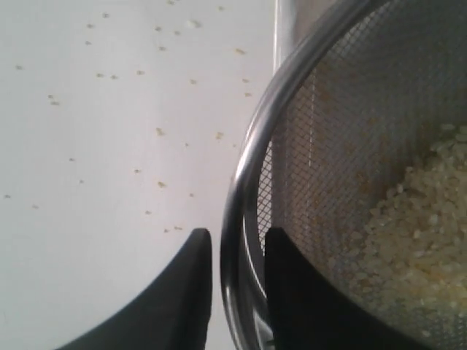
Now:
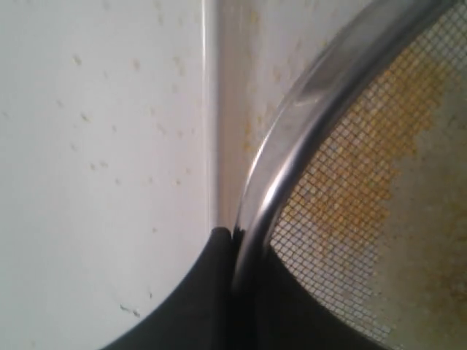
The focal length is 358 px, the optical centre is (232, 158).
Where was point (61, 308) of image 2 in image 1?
out of view
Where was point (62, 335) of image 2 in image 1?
out of view
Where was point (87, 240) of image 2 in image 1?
hidden
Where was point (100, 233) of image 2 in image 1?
hidden
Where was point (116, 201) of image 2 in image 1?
hidden
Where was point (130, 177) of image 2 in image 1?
hidden
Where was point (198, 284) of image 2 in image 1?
on the gripper
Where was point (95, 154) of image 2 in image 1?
[167, 220]
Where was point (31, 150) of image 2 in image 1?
[104, 216]
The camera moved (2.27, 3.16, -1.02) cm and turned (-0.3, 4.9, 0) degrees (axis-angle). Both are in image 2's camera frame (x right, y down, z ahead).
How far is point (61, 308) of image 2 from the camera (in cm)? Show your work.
Match in image 1: out of view, so can't triangulate
Depth by eye ≈ 21.3 cm
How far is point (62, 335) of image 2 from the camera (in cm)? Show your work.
Match in image 1: out of view, so can't triangulate
Depth by eye ≈ 21.9 cm
